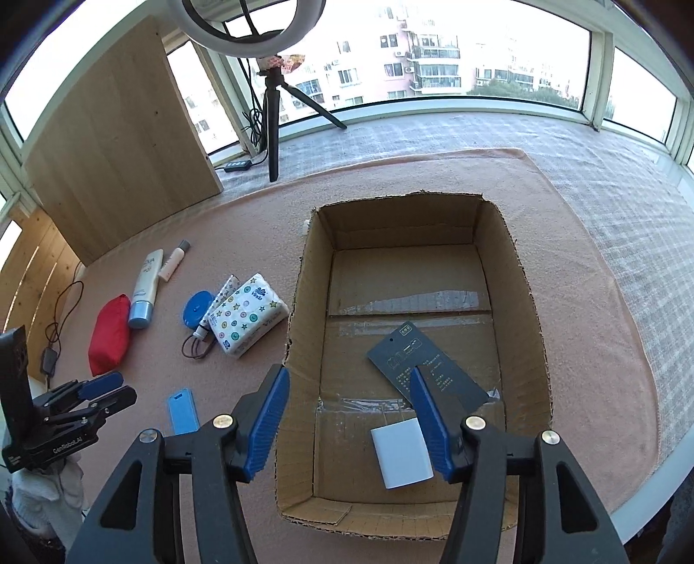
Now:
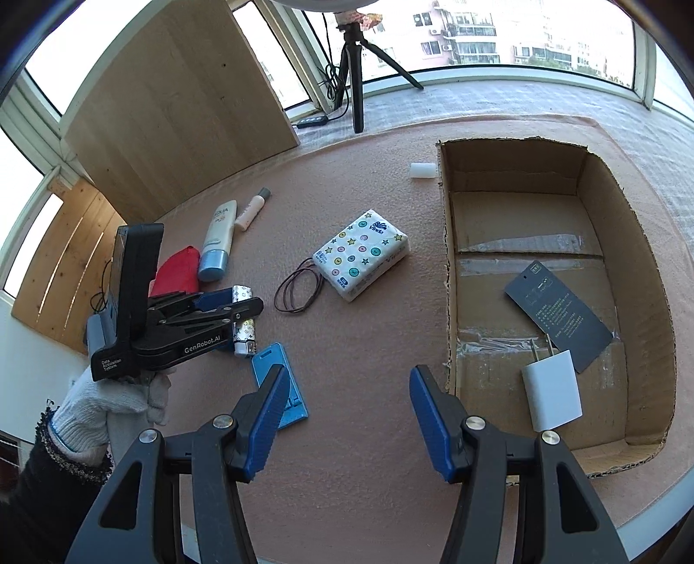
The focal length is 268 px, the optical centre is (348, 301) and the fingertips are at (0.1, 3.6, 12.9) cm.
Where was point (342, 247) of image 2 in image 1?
[229, 311]
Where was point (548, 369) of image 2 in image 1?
[393, 434]
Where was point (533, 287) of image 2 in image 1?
[398, 350]
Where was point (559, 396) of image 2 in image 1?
[404, 459]
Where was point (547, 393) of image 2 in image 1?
[389, 457]
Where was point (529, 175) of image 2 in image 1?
[415, 229]
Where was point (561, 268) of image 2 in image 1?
[437, 328]
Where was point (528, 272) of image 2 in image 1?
[396, 334]
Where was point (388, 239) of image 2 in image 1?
[264, 306]
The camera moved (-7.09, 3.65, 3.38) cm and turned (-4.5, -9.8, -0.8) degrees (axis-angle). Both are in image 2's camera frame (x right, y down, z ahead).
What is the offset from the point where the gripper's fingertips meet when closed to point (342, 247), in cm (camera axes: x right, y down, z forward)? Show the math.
In image 1: (229, 311)
Lens distortion: too large to triangulate
Estimated depth ≈ 23.5 cm
Right of the camera = (x − centre x) × depth / focal length = (342 − 348) × 23.5 / 268 = -0.5 cm
Down from the camera = (y − centre y) × depth / focal length = (247 − 301) × 23.5 / 268 = -4.7 cm
From the fingertips = (right, down, depth) − fingertips = (-0.5, -4.7, 23.5) − (0.1, 3.6, 12.9) = (-0.6, -8.3, 10.6) cm
Would the fingertips close on that exact spot? no
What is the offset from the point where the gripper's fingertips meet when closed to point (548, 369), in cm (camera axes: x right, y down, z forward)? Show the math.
In image 1: (393, 434)
Lens distortion: too large to triangulate
Estimated depth ≈ 13.2 cm
Right of the camera ≈ 12.7 cm
Down from the camera ≈ 4.4 cm
From the fingertips = (right, down, depth) − fingertips = (12.7, 4.4, 13.2) − (0.1, 3.6, 12.9) = (12.6, 0.8, 0.3) cm
Would the fingertips close on that exact spot? no
